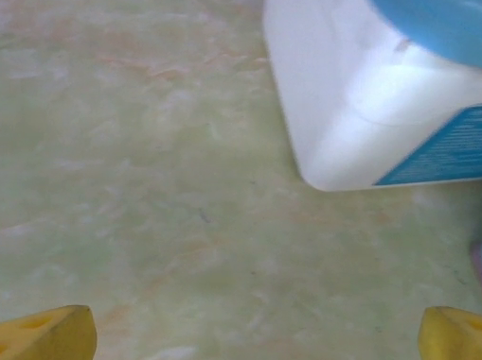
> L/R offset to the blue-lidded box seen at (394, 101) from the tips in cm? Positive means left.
-6.2
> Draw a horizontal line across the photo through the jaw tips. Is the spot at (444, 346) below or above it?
below
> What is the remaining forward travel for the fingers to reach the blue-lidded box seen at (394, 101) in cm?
9.8
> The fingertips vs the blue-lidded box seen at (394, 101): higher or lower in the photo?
lower
